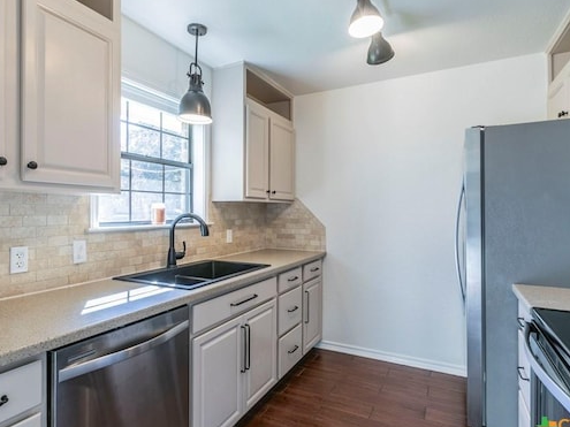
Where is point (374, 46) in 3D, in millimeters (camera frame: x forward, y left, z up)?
(2091, -549, 1032)

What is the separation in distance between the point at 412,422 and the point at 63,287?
2173mm

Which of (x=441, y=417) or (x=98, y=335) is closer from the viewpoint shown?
(x=98, y=335)

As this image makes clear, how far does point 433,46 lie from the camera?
2.42 m

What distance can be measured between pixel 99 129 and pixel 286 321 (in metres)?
1.81

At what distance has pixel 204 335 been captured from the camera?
5.54 ft

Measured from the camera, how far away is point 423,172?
2.91 m

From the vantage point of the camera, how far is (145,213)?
7.26ft

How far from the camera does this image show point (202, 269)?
2.45 metres

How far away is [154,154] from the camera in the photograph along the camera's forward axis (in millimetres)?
2289

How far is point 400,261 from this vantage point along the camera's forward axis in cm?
299

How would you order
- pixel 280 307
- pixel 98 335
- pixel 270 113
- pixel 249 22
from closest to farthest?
pixel 98 335, pixel 249 22, pixel 280 307, pixel 270 113

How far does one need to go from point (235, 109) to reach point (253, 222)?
114cm

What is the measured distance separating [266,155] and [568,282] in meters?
2.10

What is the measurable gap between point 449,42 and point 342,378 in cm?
259

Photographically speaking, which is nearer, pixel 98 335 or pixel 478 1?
pixel 98 335

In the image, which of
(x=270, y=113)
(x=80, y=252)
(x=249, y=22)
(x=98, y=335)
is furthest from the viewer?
(x=270, y=113)

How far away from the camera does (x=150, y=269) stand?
2.11m

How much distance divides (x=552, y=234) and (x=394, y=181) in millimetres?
1337

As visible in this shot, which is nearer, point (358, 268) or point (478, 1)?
point (478, 1)

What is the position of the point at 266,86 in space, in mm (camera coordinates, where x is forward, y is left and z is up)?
(3038, 174, 1154)

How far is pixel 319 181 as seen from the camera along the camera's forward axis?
10.8ft

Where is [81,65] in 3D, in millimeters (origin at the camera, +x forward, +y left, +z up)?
(1364, 862, 627)
